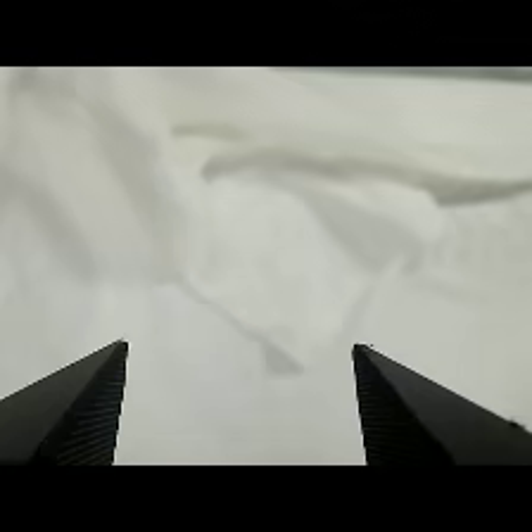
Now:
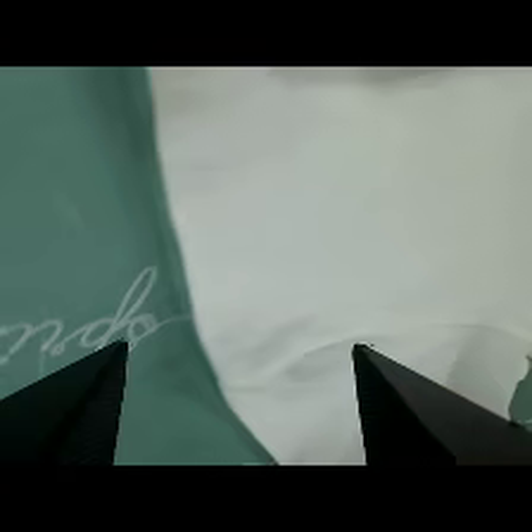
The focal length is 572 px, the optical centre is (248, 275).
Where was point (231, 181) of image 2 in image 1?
out of view
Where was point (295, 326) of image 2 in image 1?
out of view
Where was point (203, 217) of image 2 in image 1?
out of view
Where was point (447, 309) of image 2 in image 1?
out of view
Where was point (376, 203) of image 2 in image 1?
out of view
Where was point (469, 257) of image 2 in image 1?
out of view
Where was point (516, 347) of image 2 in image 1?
out of view
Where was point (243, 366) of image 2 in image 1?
out of view
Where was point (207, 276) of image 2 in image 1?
out of view
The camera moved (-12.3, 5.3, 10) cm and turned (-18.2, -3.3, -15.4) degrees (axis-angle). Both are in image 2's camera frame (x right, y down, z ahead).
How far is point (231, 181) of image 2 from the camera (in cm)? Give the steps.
Same point in image 1: out of view, so can't triangulate
Depth by eye ≈ 21.8 cm
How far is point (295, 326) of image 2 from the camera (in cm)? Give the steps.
Same point in image 1: out of view, so can't triangulate
Depth by eye ≈ 27.8 cm
